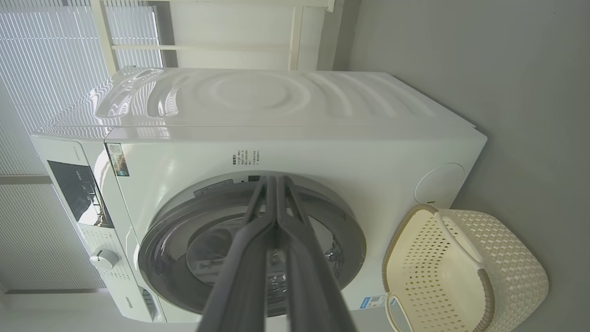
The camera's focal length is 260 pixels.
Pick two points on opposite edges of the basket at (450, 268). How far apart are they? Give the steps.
Physical size ~ 29.6 cm
Edge pixels: (382, 268), (542, 268)
Size in pixels = 542 - 382 = 160 px
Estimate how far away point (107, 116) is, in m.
0.493
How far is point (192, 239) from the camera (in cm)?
51.1
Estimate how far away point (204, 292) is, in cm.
61.4
